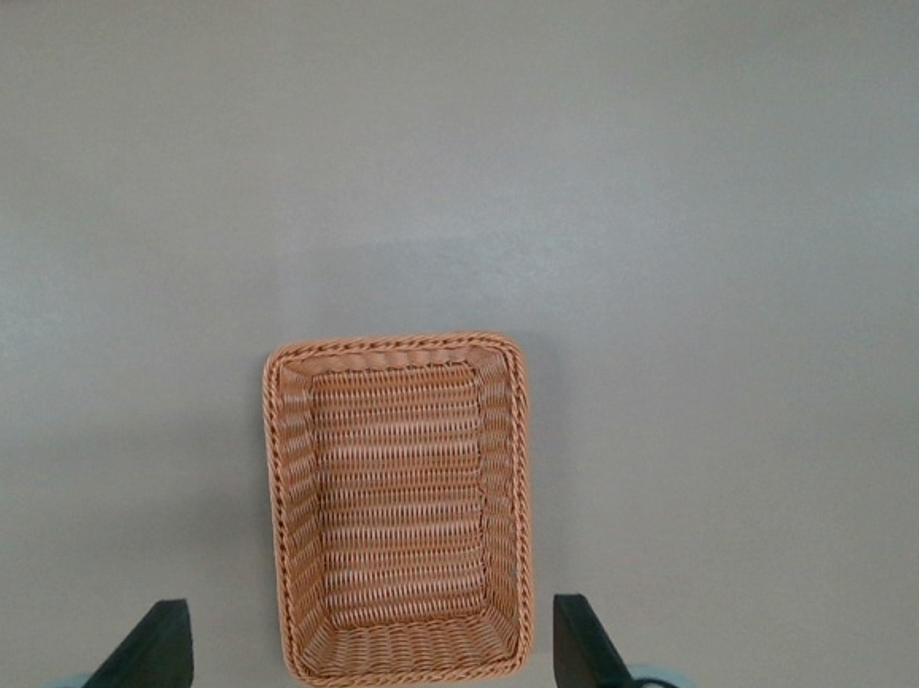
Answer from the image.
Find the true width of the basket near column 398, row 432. Roughly 23.8 cm.
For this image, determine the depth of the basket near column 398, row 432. Roughly 62.9 cm.
